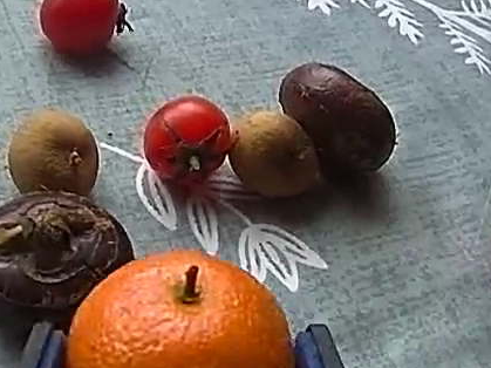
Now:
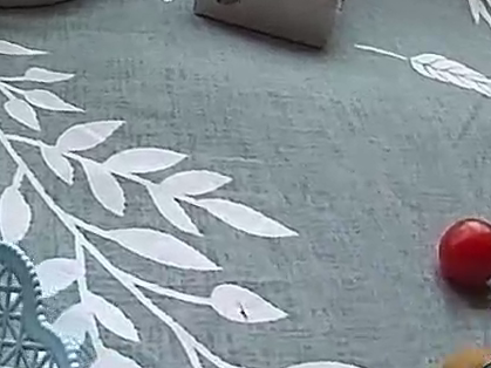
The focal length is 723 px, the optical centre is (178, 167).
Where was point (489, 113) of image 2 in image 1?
out of view
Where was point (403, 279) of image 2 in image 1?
out of view
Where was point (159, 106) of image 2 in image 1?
out of view
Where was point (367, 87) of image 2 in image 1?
out of view
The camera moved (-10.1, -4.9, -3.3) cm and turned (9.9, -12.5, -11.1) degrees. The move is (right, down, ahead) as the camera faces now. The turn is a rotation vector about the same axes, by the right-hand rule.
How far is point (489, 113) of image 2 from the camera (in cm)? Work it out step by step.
Same point in image 1: out of view, so can't triangulate
Estimated depth ~ 41.1 cm
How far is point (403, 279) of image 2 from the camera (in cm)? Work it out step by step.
Same point in image 1: out of view, so can't triangulate
Estimated depth ~ 29.6 cm
